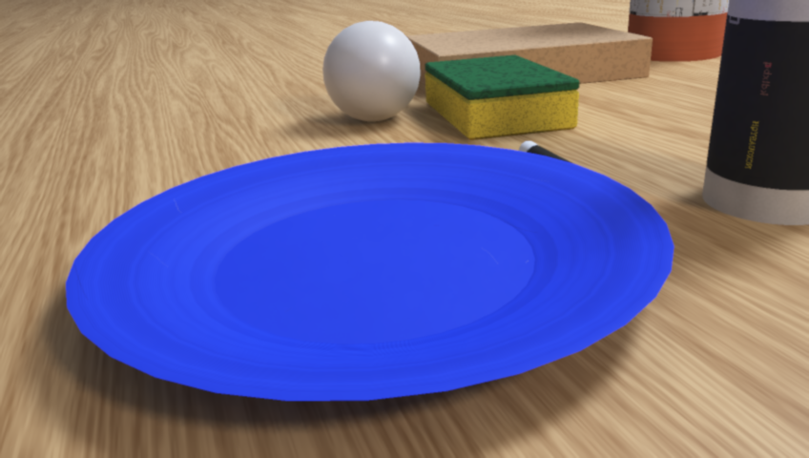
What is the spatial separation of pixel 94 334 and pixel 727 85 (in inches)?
9.83

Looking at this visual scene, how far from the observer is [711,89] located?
0.50 meters

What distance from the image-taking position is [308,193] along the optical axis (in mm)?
306

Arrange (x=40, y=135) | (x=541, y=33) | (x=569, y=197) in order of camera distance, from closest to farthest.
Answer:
(x=569, y=197) < (x=40, y=135) < (x=541, y=33)

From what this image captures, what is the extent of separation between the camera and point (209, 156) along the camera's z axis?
1.308 feet

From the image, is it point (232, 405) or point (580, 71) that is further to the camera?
point (580, 71)

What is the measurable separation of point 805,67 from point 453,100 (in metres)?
0.21

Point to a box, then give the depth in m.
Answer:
(547, 48), 0.521 m

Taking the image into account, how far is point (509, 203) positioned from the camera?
283 mm

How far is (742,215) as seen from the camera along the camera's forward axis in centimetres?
27.3

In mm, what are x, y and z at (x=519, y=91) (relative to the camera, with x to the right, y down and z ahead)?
(69, -83, 395)

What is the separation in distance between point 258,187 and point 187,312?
0.351ft

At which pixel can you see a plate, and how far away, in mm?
[369,271], 238 mm

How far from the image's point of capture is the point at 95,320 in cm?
18.9

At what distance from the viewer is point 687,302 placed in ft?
0.70

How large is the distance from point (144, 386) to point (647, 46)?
48.5 cm

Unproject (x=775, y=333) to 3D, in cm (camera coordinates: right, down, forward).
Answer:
(11.1, 3.1, 19.6)

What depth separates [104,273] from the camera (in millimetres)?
220

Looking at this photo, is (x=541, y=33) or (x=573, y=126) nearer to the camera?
(x=573, y=126)
